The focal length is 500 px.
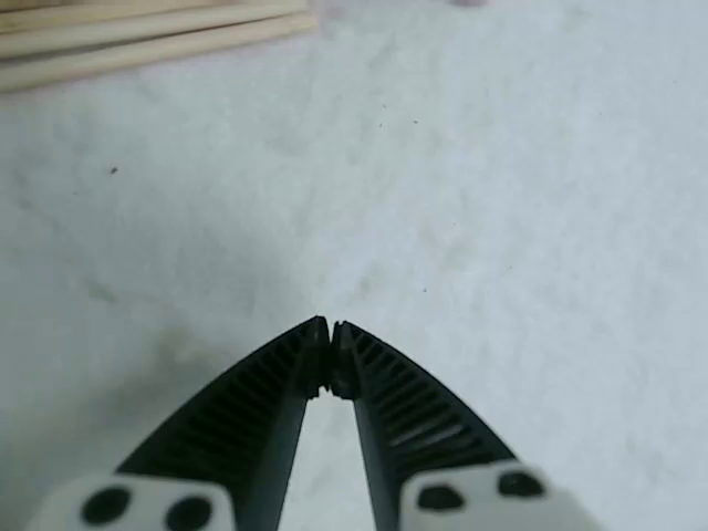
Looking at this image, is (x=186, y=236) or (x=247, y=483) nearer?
(x=247, y=483)

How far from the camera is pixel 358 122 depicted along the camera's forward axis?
168 millimetres

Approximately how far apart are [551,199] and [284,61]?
11.2 centimetres

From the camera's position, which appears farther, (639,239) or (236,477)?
(639,239)

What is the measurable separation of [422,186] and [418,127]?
0.021 meters

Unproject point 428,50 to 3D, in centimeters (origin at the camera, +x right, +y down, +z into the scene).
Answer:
(2.4, -7.9, 18.2)

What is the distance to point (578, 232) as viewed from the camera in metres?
0.198

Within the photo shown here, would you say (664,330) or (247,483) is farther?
(664,330)

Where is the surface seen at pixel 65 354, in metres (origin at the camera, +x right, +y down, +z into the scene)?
(-0.077, 0.023, 0.130)

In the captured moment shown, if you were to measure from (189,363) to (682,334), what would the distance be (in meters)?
0.196

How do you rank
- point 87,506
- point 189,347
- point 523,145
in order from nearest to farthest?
point 87,506 < point 189,347 < point 523,145

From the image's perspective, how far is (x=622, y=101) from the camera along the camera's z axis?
21.7 centimetres

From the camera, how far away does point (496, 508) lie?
7.2 cm

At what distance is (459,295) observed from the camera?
0.174 m

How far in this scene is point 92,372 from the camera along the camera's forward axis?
13.1 centimetres

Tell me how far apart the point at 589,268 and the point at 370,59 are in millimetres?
116

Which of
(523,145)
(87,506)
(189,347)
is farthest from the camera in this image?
(523,145)

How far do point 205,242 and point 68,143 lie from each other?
4.4 cm

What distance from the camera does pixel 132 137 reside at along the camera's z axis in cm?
14.2

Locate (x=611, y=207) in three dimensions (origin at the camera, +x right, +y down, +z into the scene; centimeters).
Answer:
(10.2, -2.4, 20.6)

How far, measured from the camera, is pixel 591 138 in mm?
207

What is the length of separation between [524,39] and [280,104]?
108 millimetres

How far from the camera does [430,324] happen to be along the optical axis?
6.63 inches
